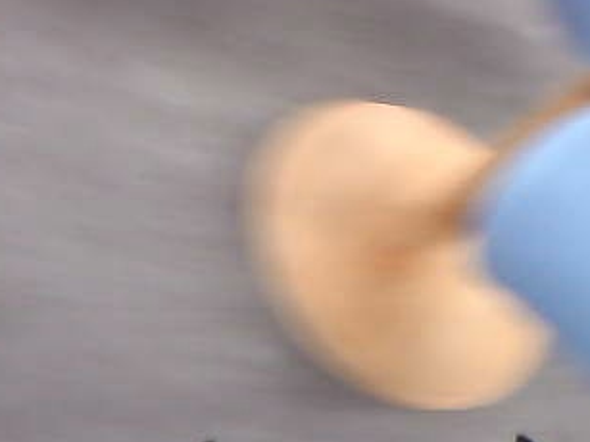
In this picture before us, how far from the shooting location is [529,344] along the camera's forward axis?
1.306ft

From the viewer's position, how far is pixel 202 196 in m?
0.371

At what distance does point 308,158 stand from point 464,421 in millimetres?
136

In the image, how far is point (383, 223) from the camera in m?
0.391

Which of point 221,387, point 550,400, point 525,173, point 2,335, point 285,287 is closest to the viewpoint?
point 525,173

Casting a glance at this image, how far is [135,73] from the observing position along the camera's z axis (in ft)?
1.261

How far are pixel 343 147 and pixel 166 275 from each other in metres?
0.106

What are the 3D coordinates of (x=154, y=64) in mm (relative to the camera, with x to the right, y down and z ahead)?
(-61, -68, 391)

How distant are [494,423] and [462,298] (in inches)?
2.28

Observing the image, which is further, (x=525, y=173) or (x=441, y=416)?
(x=441, y=416)

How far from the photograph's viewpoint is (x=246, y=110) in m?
0.402

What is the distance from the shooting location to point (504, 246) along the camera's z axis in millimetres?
264

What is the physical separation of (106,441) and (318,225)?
12.6cm

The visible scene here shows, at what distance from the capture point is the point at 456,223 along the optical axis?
389 millimetres

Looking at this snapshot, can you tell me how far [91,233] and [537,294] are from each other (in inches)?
6.82

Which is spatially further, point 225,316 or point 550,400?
point 550,400

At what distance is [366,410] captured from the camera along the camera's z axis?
0.358m

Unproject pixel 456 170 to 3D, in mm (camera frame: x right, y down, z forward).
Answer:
(79, -25, 426)

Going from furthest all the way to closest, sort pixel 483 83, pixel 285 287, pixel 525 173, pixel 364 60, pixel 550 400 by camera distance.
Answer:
pixel 483 83 > pixel 364 60 > pixel 550 400 > pixel 285 287 > pixel 525 173

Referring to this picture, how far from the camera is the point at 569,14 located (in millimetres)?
231

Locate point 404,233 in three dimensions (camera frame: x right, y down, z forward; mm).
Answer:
(50, 6, 393)

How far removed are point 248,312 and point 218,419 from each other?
0.047m

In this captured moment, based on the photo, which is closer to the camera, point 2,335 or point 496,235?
point 496,235
